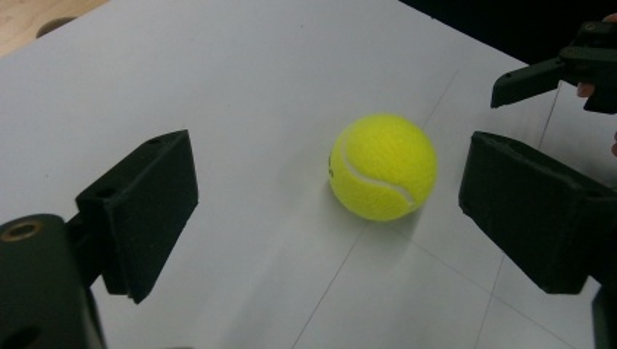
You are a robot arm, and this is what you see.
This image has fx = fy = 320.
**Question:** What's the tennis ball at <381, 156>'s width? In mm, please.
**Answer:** 62 millimeters wide.

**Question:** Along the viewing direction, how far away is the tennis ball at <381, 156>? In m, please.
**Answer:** 0.172 meters or so.

